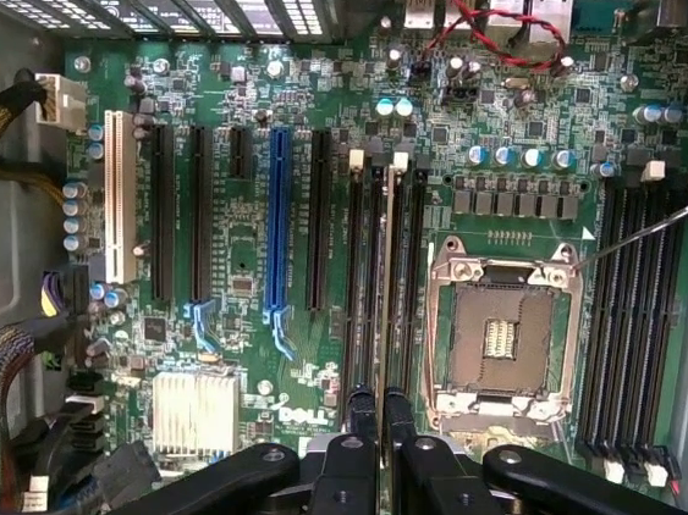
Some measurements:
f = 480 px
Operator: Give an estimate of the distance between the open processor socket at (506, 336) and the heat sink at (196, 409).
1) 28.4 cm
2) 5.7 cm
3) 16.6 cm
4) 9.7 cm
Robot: 3
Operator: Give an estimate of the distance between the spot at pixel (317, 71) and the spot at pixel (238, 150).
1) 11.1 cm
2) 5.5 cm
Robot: 2
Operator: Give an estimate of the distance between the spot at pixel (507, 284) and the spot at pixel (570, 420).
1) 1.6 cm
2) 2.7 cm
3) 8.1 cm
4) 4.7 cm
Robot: 3
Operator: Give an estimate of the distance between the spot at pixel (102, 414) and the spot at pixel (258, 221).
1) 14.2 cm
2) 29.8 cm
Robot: 1
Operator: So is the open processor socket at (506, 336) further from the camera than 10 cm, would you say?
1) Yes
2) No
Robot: 1
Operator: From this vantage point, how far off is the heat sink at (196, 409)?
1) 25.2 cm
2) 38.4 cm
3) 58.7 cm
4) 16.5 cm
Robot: 1
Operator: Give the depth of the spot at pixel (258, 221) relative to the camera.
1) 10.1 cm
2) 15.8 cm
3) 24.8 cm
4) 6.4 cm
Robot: 3
